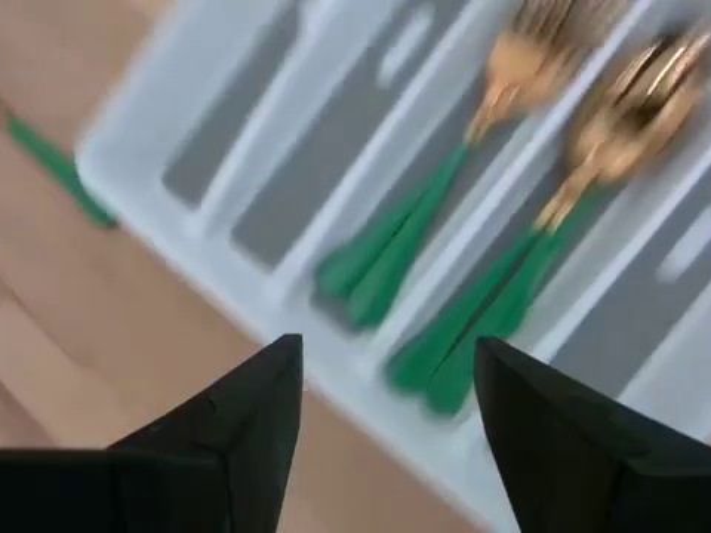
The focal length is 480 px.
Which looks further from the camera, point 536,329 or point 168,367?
point 168,367

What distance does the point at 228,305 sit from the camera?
22.4 centimetres

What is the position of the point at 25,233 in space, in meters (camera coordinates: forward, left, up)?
(0.304, 0.212, 0.021)

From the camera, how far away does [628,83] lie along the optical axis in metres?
0.211

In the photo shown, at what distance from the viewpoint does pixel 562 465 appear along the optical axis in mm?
72

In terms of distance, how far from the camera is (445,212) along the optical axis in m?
0.254

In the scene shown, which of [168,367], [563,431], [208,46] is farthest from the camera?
[168,367]

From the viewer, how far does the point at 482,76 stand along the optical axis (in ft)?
0.839

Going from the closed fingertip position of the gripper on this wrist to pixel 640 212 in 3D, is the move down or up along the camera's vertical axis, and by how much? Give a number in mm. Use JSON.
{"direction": "up", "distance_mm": 43}

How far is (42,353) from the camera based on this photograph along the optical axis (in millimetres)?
296

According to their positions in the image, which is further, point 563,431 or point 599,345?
point 599,345

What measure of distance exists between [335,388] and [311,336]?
0.038 meters

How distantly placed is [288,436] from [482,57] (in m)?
0.234

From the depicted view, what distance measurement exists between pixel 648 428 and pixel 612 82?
0.192m

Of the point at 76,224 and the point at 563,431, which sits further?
the point at 76,224

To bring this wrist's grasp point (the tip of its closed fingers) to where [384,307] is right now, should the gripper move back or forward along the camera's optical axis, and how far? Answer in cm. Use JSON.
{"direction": "forward", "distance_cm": 14.5}

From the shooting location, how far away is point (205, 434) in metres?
0.061

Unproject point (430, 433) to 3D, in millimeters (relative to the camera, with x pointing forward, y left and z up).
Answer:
(230, -36, -80)

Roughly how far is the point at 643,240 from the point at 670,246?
3.6 cm

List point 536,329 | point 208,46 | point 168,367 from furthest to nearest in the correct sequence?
point 168,367 → point 208,46 → point 536,329

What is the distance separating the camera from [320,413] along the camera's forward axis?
265mm

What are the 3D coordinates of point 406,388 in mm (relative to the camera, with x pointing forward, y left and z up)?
(247, -26, -63)

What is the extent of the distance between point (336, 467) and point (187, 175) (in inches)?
7.34

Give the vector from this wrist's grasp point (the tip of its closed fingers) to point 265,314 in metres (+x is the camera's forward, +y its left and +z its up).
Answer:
(0.123, 0.052, -0.004)

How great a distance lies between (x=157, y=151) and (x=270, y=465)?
239mm

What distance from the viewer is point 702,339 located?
214 mm

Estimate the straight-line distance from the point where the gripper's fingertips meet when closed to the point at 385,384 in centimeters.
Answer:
14.2
